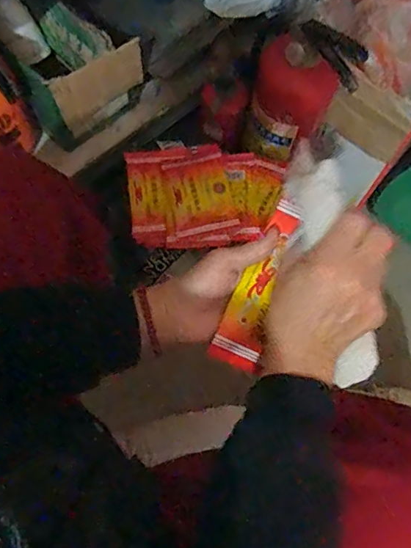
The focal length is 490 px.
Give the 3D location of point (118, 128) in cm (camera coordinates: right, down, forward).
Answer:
(-16.2, -27.1, 93.3)

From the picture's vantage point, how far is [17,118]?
31.43 inches

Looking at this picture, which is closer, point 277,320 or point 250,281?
point 277,320

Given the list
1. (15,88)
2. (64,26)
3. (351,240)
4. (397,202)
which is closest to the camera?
(351,240)

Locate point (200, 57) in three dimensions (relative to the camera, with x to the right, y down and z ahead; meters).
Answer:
(-0.009, -0.402, 0.944)

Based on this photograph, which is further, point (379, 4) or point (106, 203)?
point (106, 203)

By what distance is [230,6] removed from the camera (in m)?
0.915

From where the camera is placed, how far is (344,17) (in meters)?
0.817

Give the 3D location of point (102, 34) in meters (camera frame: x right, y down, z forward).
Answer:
(-0.166, -0.385, 0.816)

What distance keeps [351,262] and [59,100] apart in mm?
622

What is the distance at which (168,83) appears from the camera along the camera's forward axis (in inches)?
37.77

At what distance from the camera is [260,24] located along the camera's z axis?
2.969 ft

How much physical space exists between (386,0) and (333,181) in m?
0.563

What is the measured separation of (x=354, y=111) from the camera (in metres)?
0.878

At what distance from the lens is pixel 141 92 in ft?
3.088

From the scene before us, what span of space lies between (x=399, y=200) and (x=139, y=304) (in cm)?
70.4

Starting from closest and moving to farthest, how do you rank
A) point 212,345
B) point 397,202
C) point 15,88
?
point 212,345
point 15,88
point 397,202

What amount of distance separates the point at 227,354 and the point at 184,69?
2.337 ft

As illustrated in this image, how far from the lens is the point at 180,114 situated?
990mm

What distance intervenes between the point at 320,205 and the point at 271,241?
50 millimetres

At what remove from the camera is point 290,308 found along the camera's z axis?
0.363 meters

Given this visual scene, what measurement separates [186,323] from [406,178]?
2.185 ft

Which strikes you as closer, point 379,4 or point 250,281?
point 250,281
